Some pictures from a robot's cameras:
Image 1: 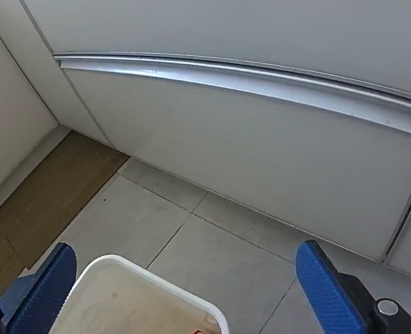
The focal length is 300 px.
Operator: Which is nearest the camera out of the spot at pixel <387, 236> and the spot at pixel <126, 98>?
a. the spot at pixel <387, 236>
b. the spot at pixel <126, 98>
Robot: a.
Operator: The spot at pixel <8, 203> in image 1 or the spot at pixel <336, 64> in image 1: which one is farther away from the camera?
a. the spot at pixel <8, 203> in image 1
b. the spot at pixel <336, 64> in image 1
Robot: a.
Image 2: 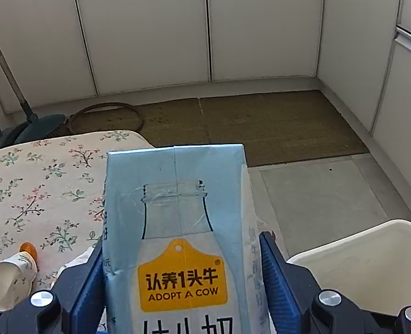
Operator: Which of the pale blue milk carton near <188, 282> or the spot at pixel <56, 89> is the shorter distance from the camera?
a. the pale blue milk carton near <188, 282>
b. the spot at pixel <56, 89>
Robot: a.
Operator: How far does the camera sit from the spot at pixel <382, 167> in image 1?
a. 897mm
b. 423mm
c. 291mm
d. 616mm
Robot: c.
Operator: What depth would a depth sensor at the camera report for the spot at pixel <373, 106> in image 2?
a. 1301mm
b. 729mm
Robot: b.
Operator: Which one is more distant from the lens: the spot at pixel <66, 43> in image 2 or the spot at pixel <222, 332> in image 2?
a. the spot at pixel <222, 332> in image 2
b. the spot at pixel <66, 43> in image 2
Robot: b.
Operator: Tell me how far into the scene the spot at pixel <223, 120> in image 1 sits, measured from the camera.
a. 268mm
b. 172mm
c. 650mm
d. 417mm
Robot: d.
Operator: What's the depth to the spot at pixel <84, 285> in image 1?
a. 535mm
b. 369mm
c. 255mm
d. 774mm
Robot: b.
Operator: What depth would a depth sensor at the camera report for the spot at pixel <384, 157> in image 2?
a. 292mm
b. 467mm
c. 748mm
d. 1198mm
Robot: c.
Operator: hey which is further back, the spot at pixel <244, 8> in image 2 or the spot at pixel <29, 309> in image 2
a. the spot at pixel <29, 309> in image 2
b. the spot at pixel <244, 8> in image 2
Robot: b.
